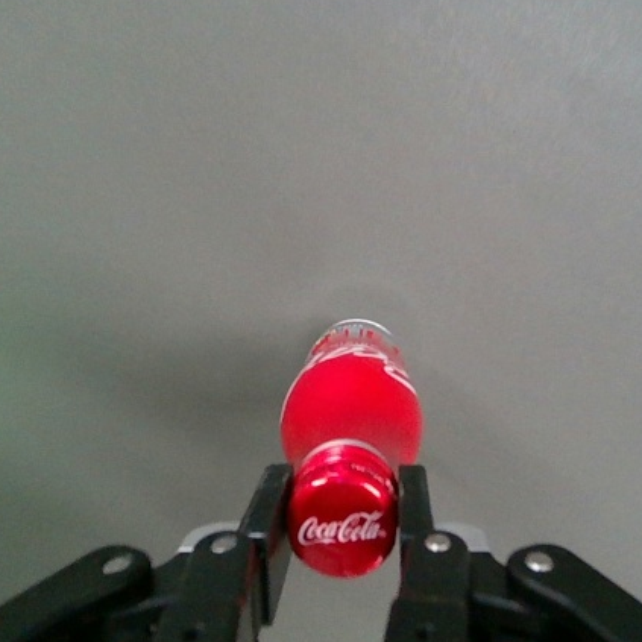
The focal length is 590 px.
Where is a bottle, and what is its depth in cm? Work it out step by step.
Location: (352, 410)
Opposite edges: (284, 447), (418, 447)
Span in the image = 418 − 284 = 134 px
True span ≈ 4.1 cm
Distance from the camera = focal length × true span / span in the image = 590 × 4.1 / 134 = 18.1 cm
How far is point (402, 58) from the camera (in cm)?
34.5
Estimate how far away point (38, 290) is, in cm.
37.3
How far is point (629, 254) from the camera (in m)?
0.367
